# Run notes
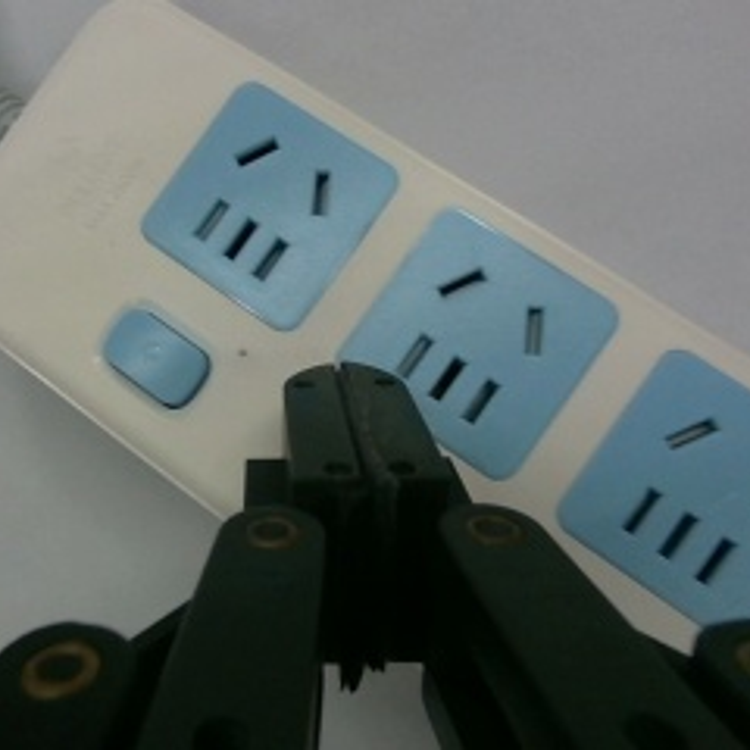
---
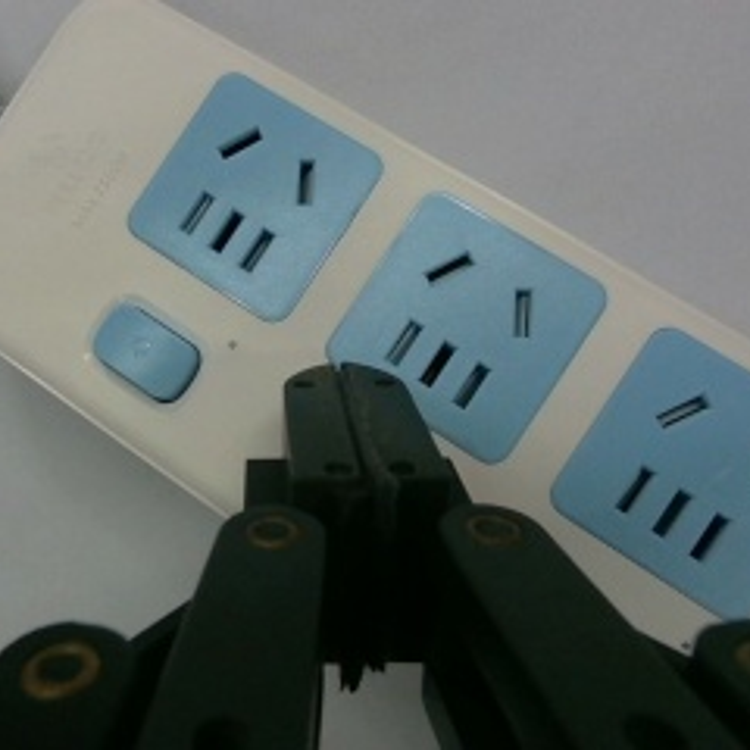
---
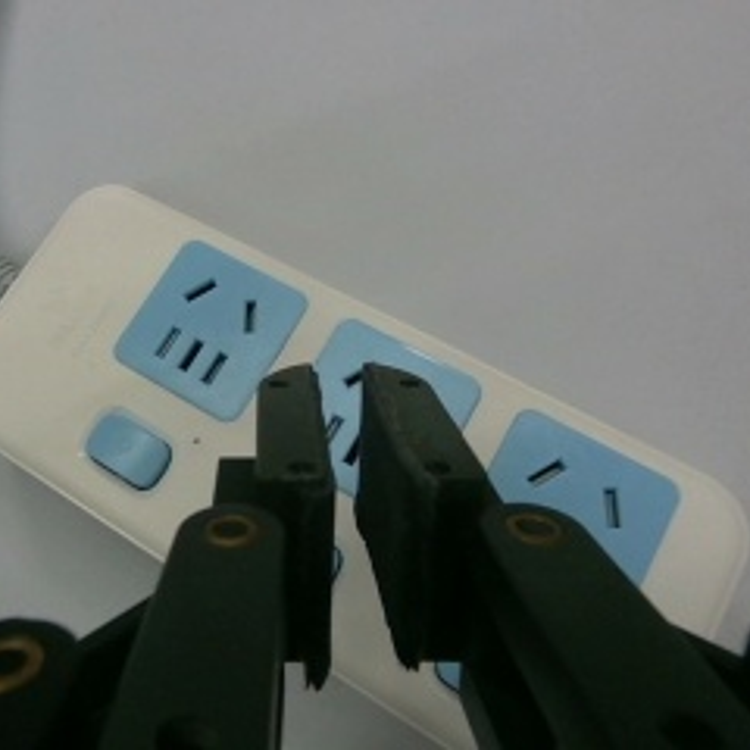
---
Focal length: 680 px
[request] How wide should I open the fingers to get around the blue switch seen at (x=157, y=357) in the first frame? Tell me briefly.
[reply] Somewhere near 0.4 in.
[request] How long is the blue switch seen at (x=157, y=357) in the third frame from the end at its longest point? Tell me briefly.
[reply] It's about 0.7 in long.
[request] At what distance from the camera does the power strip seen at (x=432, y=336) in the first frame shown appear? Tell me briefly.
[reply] Roughly 4.4 in.
